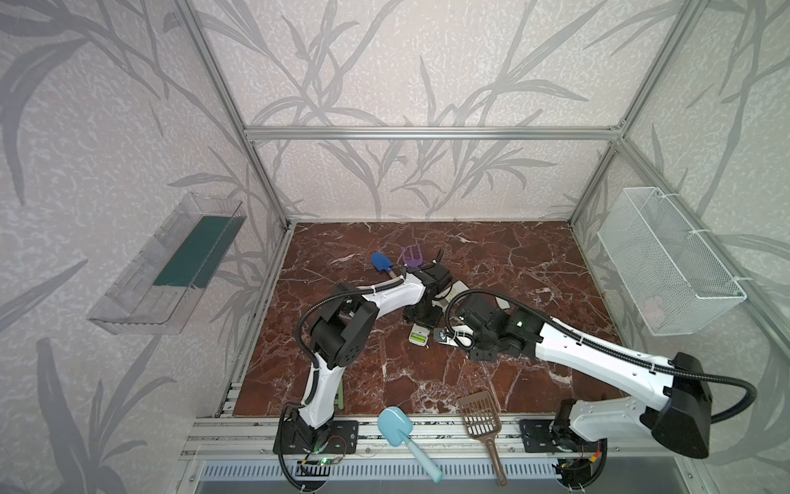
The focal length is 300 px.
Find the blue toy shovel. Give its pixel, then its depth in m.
(381, 262), 1.111 m
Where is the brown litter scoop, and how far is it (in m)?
(480, 414), 0.793 m
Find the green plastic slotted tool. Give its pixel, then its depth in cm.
(340, 401), 81.0 cm
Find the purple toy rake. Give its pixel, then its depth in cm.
(412, 262), 111.8 cm
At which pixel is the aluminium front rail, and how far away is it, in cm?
(230, 437), 77.3 cm
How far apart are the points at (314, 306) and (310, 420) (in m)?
0.297
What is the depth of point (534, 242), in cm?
119.3
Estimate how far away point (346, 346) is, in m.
0.523
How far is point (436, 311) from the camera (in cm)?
87.0
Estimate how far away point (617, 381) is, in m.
0.459
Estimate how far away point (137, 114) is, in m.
0.626
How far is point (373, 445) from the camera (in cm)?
75.1
